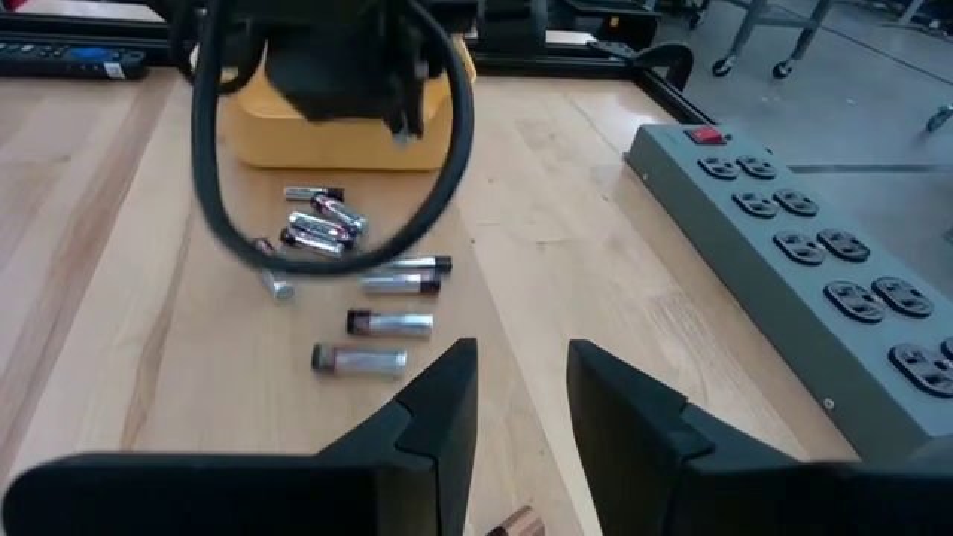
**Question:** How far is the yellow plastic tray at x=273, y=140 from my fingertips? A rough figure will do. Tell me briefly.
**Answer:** Approximately 12 inches.

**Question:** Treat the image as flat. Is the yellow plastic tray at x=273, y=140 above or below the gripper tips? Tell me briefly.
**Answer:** In the image, the yellow plastic tray at x=273, y=140 is above the gripper tips.

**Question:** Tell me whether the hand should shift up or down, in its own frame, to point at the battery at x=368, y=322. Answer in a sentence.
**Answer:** It's down.

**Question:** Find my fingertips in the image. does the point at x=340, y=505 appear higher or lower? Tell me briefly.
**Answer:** In the image, the point at x=340, y=505 appears lower than the fingertips.

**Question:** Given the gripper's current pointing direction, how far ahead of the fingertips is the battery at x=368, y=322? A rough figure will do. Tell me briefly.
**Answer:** The battery at x=368, y=322: 6 inches.

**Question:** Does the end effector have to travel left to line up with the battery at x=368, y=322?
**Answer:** Yep

